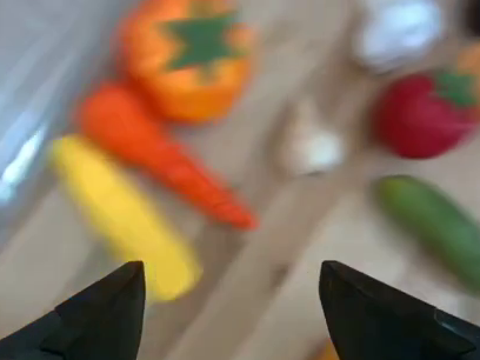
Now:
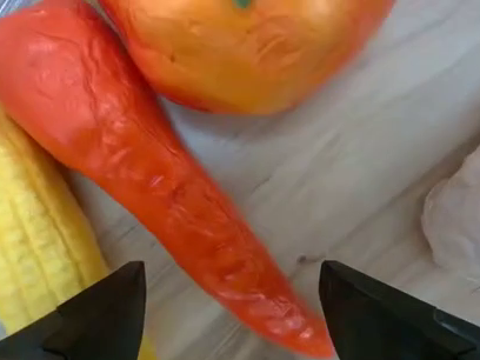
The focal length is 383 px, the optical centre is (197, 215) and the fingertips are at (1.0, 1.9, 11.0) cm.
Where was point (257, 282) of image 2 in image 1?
[218, 196]
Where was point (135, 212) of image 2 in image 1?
[161, 178]
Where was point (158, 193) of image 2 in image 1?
[171, 167]
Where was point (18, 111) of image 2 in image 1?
[102, 140]
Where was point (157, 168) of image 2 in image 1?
[168, 156]
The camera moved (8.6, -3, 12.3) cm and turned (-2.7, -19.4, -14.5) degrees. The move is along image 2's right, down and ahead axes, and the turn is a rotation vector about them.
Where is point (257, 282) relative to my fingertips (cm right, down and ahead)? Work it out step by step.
Same point in image 1: (218, 196)
Lens distortion: small
With the camera's turn undone = (218, 196) rotated by (2.7, 19.4, 14.5) degrees = (362, 199)
Shift in x = 362 − 257 = 105 px
Pixels from centre = 362 − 197 = 165 px
Depth = (focal length × move right − pixels from centre × move ahead) ÷ shift = (383 × 8.6 − 165 × 12.3) ÷ 105 = (3293.8 − 2029.5) ÷ 105 = 1264.3 ÷ 105 = 12.0 cm
Right of the camera = (x − centre x) × depth ÷ focal length = (257 − 197) × 12.0 ÷ 383 = 1.9 cm
Down from the camera = (y − centre y) × depth ÷ focal length = (282 − 215) × 12.0 ÷ 383 = 2.1 cm
Offset = (right, down, depth) − fingertips = (1.9, 2.1, 12.0) − (1.0, 1.9, 11.0) = (0.9, 0.2, 1.0) cm
Would closing now pinch that exact spot? maybe
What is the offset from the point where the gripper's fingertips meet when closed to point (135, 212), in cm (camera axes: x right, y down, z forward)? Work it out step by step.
Same point in image 1: (161, 178)
Lens distortion: small
With the camera's turn undone = (161, 178) rotated by (2.7, 19.4, 14.5) degrees = (305, 167)
Shift in x = 305 − 135 = 170 px
Pixels from centre = 305 − 197 = 108 px
Depth = (focal length × move right − pixels from centre × move ahead) ÷ shift = (383 × 8.6 − 108 × 12.3) ÷ 170 = (3293.8 − 1328.4) ÷ 170 = 1965.4 ÷ 170 = 11.6 cm
Right of the camera = (x − centre x) × depth ÷ focal length = (135 − 197) × 11.6 ÷ 383 = -1.9 cm
Down from the camera = (y − centre y) × depth ÷ focal length = (212 − 215) × 11.6 ÷ 383 = -0.1 cm
Offset = (right, down, depth) − fingertips = (-1.9, -0.1, 11.6) − (1.0, 1.9, 11.0) = (-2.9, -2.0, 0.6) cm
Would closing now pinch that exact spot? maybe
